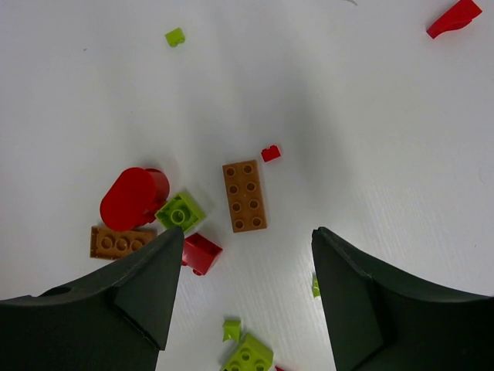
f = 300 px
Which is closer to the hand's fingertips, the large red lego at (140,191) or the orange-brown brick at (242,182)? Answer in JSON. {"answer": "orange-brown brick"}
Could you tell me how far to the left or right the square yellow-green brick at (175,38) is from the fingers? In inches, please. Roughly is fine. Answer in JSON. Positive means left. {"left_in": 3}
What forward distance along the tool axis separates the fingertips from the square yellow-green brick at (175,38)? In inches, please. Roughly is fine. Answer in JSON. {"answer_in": 8}
